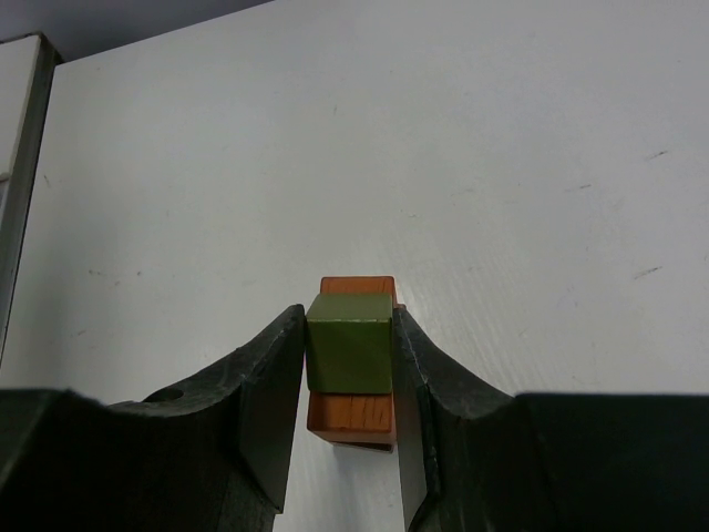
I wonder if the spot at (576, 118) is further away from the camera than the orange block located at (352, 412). Yes
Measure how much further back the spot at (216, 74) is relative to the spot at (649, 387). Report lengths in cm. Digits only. 16.8
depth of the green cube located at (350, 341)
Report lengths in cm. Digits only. 14.7
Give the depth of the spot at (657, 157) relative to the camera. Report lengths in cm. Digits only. 27.1
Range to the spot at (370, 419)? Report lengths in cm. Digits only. 15.2
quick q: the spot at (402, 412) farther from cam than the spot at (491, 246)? No
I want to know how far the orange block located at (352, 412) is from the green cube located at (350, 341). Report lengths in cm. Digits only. 2.7
